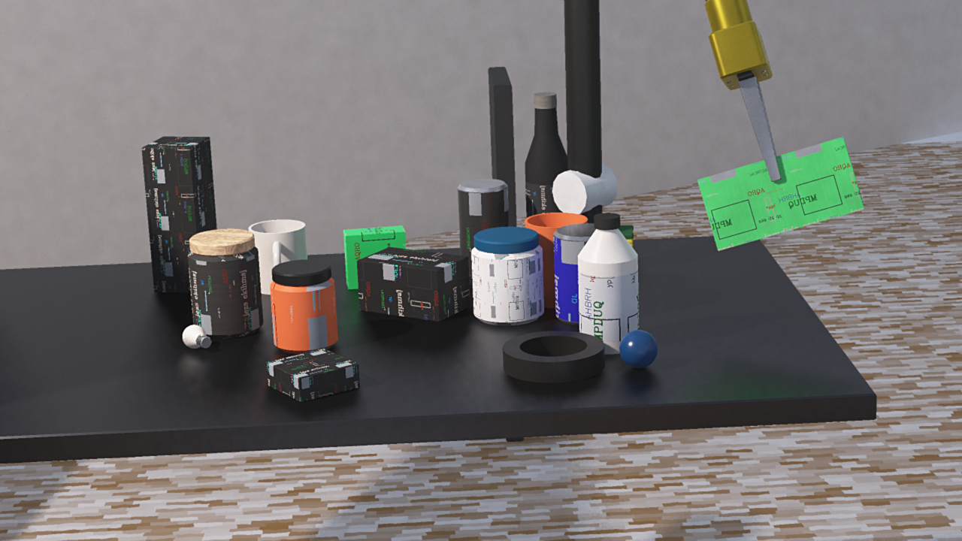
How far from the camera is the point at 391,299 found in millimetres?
2303

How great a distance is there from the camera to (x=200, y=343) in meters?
2.180

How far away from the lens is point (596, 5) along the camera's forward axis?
2.342m

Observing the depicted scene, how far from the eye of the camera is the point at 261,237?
94.62 inches

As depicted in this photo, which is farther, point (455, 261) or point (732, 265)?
point (732, 265)

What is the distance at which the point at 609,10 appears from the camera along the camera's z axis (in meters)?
6.171

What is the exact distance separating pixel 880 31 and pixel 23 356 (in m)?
5.178

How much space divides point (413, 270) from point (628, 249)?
29.7 cm

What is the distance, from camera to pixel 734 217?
220.0 centimetres

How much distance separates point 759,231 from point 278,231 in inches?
25.88

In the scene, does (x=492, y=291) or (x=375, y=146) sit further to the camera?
(x=375, y=146)

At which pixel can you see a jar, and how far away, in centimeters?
(225, 282), 221.9 centimeters

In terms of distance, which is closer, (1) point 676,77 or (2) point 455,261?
(2) point 455,261

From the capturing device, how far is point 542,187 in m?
2.463

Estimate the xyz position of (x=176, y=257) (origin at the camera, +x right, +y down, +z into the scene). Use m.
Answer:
(-0.397, -0.017, 2.431)

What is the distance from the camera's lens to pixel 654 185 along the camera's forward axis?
6431 mm

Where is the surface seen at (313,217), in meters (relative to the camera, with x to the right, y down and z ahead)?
(-0.514, -0.163, 5.716)

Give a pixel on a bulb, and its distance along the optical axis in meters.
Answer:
[195, 337], 2.189 meters

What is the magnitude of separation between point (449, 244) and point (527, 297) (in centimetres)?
360.3
